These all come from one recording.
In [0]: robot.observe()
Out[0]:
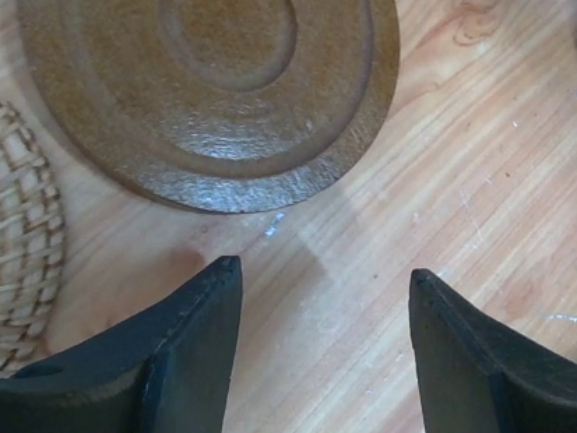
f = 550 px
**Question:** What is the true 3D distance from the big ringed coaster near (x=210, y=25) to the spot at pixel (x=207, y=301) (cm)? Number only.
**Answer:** 8

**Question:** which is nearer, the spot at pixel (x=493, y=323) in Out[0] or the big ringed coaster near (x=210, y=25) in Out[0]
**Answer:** spot at pixel (x=493, y=323) in Out[0]

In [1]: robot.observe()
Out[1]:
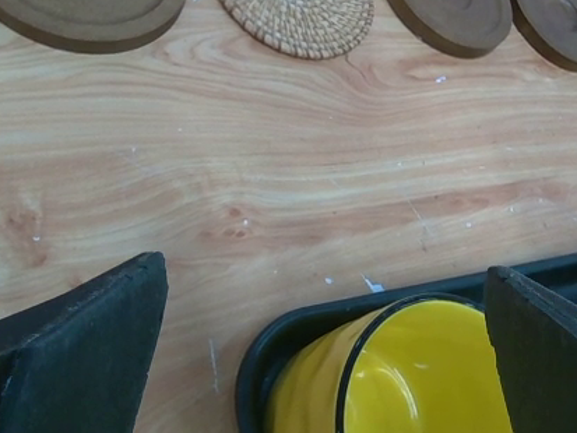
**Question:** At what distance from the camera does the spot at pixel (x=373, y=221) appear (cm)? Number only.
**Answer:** 30

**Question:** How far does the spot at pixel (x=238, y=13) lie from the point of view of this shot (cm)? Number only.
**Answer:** 31

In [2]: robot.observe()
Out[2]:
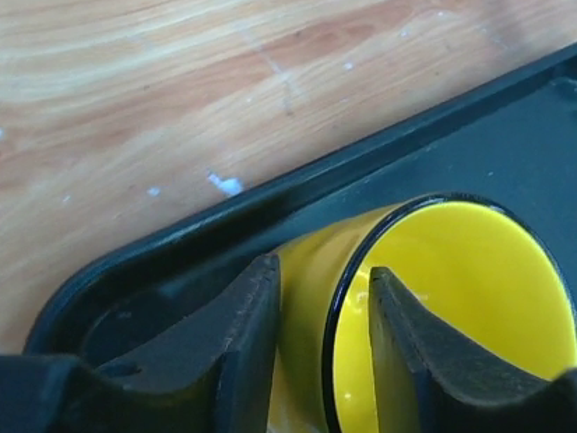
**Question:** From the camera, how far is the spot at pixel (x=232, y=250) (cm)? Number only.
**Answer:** 20

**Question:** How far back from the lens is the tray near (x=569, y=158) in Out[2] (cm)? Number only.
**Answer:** 30

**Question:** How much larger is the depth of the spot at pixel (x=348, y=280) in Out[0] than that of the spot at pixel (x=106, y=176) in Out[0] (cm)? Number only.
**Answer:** 3

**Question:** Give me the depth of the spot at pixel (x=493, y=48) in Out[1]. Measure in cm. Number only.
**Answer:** 38

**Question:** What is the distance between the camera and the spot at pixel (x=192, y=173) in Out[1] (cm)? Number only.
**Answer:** 27

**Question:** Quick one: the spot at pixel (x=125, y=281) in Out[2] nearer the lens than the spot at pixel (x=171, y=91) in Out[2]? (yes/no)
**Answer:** yes

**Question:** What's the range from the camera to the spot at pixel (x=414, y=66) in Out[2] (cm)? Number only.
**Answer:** 26

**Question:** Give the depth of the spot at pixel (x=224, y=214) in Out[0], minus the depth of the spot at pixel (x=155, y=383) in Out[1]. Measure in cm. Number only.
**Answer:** -7

